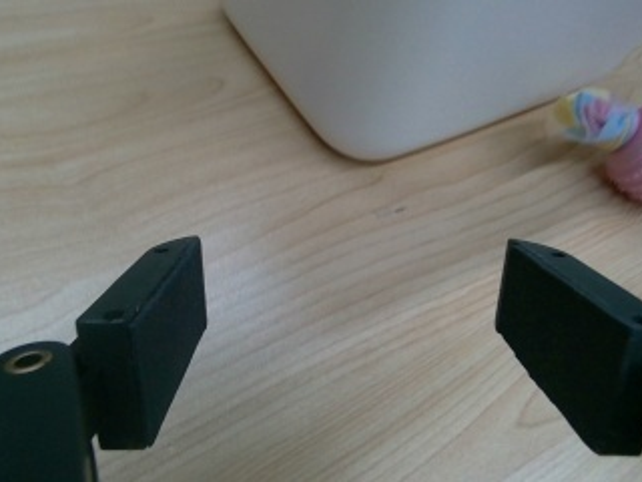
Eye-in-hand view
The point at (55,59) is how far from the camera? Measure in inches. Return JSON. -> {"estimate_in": 8.8}
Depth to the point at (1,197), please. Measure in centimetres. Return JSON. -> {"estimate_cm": 17.7}
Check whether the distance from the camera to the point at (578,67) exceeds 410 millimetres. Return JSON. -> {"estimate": false}
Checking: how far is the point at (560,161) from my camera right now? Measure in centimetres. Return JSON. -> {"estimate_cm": 27.0}
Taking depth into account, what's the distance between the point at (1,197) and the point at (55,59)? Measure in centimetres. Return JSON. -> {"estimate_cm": 9.0}
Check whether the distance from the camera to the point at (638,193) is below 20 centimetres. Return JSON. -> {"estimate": false}
